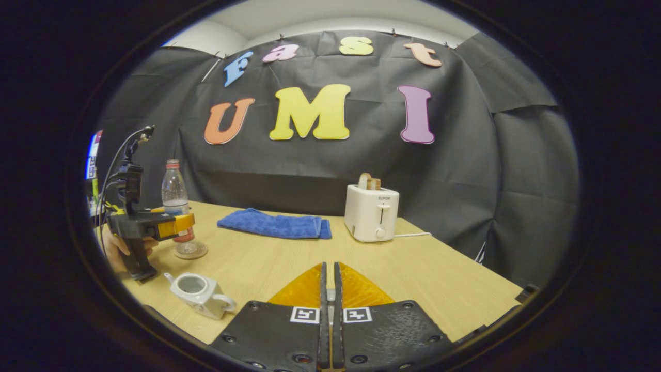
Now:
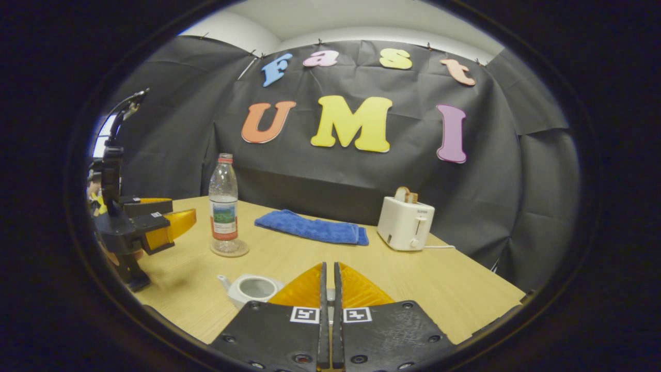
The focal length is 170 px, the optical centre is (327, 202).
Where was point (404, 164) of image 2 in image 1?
[366, 149]
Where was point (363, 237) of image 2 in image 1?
[325, 230]
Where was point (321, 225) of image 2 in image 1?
[282, 221]
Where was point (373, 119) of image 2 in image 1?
[330, 107]
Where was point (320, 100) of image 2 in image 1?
[277, 93]
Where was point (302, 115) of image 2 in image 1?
[260, 110]
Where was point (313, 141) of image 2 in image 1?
[271, 136]
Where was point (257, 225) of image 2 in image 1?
[220, 226]
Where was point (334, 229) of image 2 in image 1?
[295, 224]
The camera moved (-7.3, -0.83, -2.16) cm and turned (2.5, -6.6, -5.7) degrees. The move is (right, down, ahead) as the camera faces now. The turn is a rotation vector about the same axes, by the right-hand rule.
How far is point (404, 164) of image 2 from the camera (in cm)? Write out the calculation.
In image 1: (366, 149)
Lens distortion: too large to triangulate
Depth ≈ 65.3 cm
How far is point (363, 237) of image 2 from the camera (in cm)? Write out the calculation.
In image 1: (325, 230)
Lens distortion: too large to triangulate
Depth ≈ 53.9 cm
